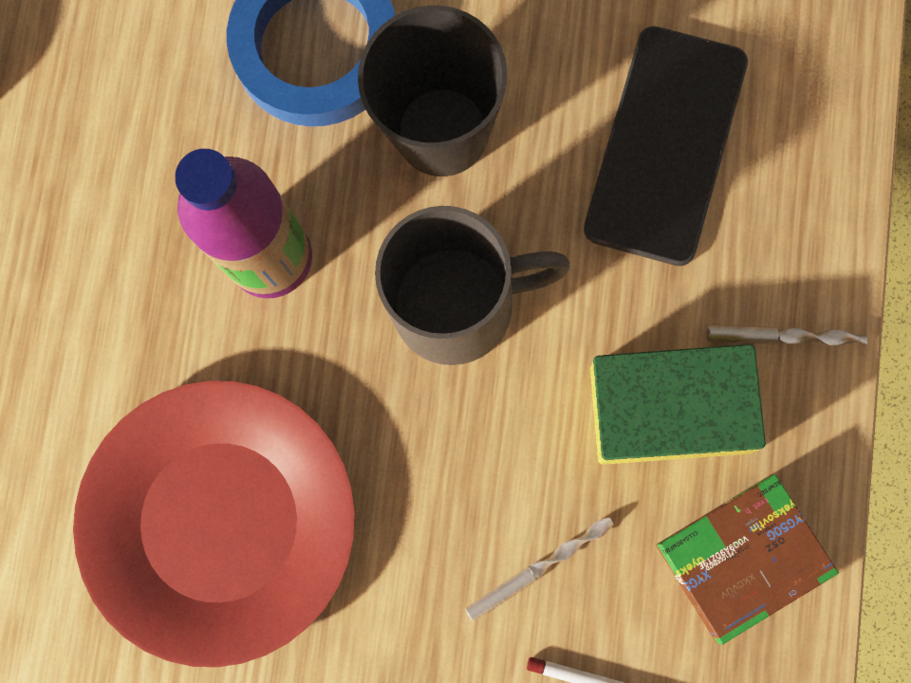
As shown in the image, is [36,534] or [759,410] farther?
[36,534]

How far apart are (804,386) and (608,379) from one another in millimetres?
132

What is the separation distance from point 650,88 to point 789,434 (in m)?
0.242

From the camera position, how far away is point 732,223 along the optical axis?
834mm

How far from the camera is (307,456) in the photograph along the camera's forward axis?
2.656ft

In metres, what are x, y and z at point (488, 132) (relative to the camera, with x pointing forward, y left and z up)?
(0.785, -0.020, 0.128)

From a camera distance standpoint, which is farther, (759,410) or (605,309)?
(605,309)

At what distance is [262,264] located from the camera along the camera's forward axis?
75.7cm

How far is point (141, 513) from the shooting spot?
2.683ft

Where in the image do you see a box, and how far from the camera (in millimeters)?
(747, 559), 771 millimeters

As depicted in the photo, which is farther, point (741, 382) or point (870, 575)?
point (870, 575)

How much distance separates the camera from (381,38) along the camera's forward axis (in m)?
0.767

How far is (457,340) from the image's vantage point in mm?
739

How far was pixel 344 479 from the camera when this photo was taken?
0.800 metres

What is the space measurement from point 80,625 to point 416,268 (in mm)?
311

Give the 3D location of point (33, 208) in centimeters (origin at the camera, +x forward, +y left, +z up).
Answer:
(86.0, 28.2, 8.9)

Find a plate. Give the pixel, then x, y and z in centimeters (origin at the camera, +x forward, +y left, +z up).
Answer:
[213, 524], at (81.4, 15.3, -11.6)

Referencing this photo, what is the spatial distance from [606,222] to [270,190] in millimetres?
230

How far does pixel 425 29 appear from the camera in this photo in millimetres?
783
